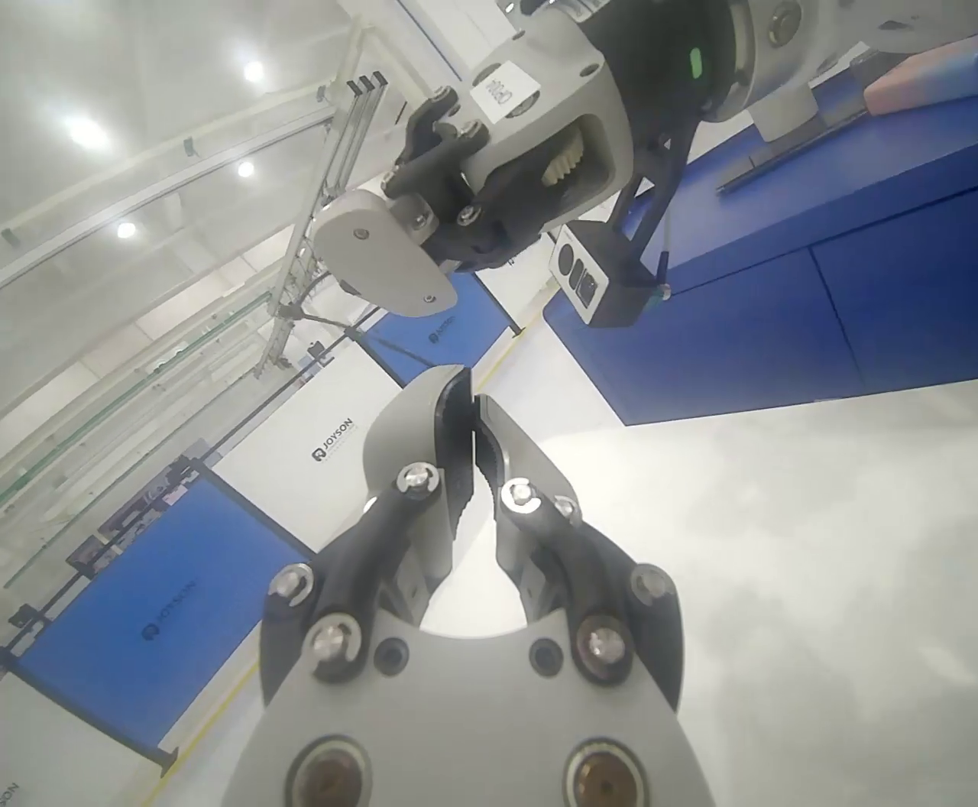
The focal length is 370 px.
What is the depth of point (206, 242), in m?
5.059
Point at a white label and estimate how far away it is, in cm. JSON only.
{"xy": [507, 85], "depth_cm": 11.6}
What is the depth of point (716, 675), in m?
0.221
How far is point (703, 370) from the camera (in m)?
0.443
